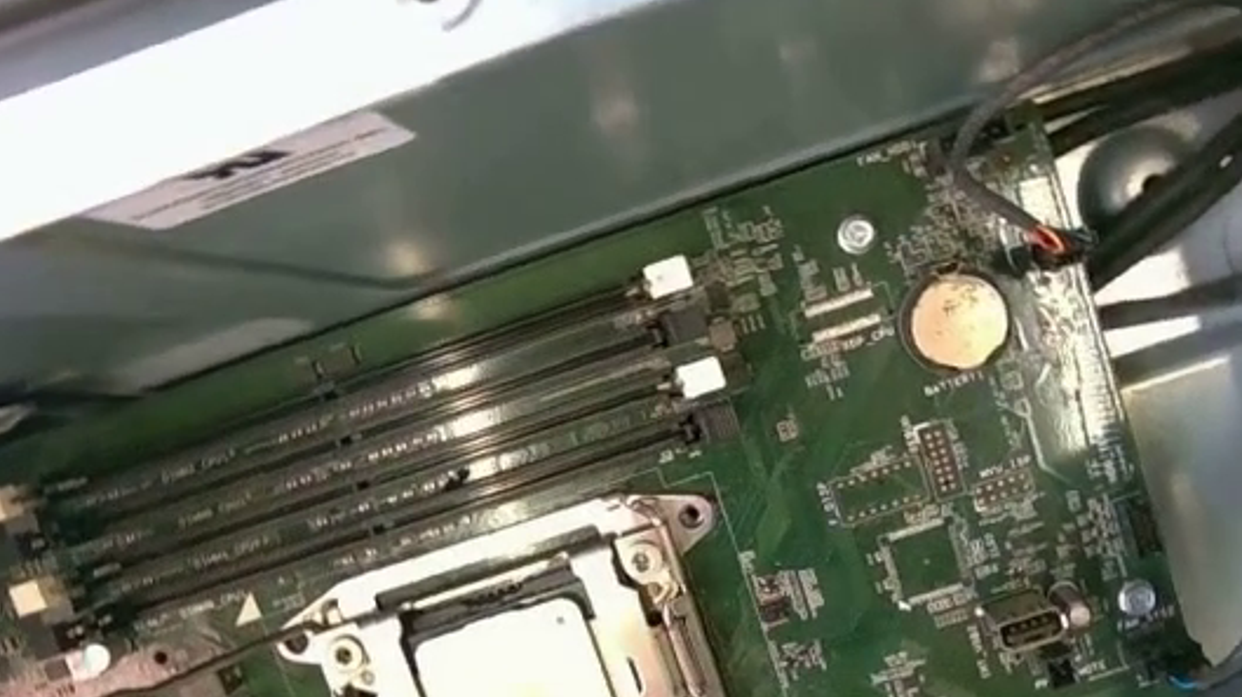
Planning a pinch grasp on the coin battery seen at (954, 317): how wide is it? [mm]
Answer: 21 millimeters.
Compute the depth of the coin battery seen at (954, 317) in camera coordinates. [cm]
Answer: 19.2 centimeters.
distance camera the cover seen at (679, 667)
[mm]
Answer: 202 millimeters.
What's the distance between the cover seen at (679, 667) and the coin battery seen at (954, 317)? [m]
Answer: 0.094 meters.
